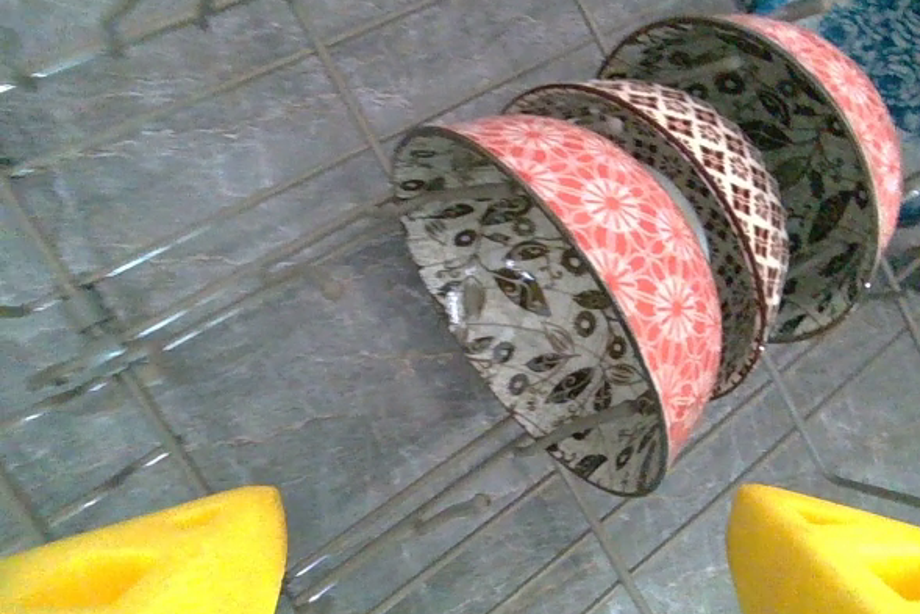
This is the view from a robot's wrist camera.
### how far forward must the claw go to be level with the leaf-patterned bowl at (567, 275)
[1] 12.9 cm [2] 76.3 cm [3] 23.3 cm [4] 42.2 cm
[1]

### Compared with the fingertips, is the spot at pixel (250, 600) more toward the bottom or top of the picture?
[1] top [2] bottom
[2]

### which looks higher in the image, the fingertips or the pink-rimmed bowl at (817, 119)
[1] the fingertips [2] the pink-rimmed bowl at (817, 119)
[2]

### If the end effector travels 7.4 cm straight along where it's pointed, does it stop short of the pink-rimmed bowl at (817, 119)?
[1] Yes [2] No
[1]

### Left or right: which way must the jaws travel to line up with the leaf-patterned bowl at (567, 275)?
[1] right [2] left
[1]

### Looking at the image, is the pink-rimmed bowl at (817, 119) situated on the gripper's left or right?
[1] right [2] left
[1]

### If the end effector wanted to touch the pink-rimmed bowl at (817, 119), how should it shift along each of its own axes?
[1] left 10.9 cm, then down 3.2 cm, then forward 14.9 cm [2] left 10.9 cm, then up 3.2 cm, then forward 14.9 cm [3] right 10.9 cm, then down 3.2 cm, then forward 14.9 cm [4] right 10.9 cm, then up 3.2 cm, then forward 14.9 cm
[4]

